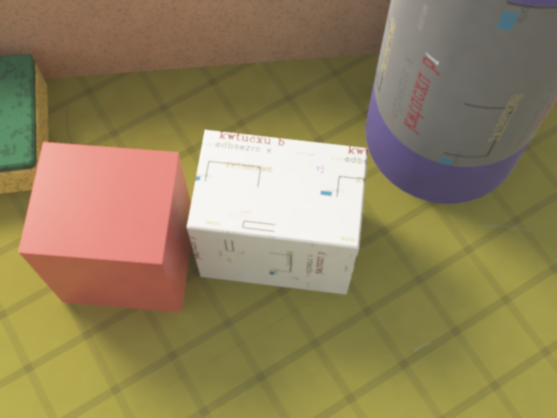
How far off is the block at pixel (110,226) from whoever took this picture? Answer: 30.0 centimetres
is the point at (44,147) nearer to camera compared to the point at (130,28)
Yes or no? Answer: Yes
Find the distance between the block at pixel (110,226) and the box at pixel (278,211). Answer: 6.4 centimetres
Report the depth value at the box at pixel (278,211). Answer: 30.8 centimetres
